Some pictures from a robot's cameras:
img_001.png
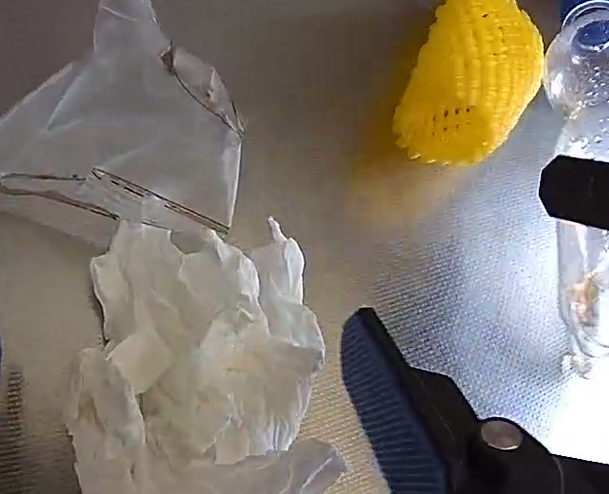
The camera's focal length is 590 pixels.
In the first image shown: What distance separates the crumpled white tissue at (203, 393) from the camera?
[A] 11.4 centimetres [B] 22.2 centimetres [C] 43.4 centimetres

[A] 11.4 centimetres

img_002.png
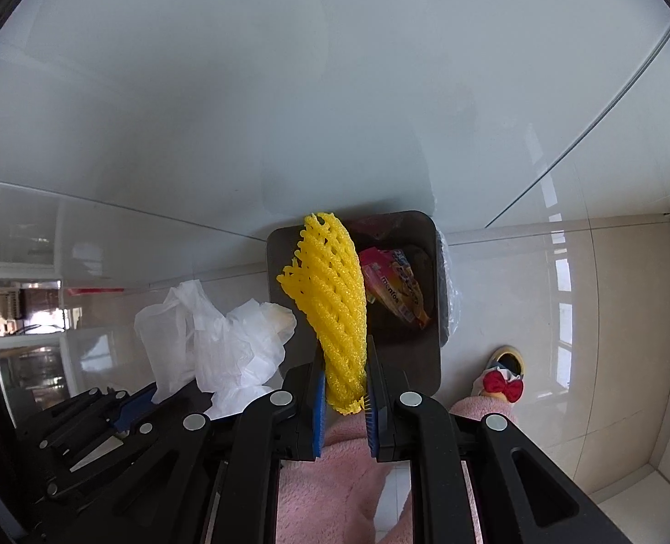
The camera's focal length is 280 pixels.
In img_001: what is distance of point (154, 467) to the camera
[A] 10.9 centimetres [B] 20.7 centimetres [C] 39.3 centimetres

[A] 10.9 centimetres

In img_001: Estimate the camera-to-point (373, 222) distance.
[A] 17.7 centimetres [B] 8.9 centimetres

[A] 17.7 centimetres

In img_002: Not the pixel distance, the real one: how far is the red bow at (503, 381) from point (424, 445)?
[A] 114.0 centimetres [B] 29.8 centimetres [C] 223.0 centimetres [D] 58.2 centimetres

[D] 58.2 centimetres

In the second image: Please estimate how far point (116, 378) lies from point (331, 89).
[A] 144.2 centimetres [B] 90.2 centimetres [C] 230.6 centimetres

[A] 144.2 centimetres

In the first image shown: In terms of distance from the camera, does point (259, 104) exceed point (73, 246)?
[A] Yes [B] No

[A] Yes

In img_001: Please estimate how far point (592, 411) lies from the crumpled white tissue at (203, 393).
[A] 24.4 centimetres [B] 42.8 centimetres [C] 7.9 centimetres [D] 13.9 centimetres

[D] 13.9 centimetres

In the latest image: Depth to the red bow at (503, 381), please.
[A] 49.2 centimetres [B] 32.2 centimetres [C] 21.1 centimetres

[A] 49.2 centimetres

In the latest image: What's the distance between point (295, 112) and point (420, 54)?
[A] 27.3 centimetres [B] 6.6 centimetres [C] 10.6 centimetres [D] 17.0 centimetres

[B] 6.6 centimetres

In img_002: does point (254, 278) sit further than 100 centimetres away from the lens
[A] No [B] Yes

[A] No

